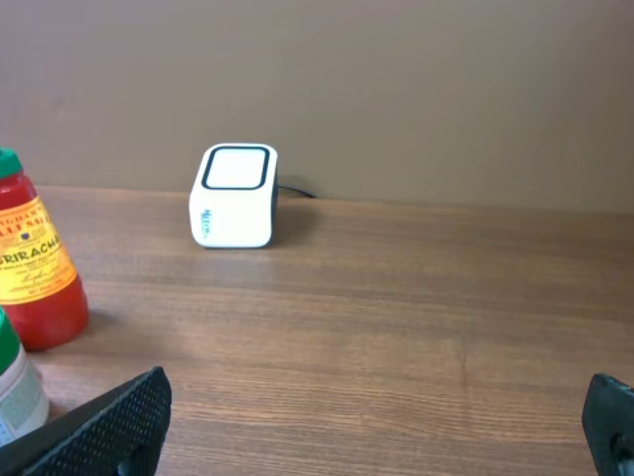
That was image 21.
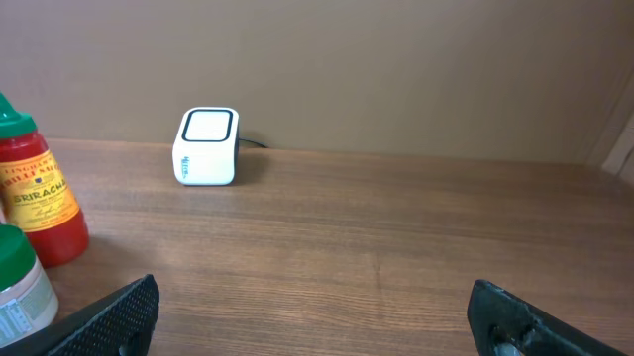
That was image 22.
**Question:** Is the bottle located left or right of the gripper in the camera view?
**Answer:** Left.

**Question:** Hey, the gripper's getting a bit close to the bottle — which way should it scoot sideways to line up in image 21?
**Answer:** Left.

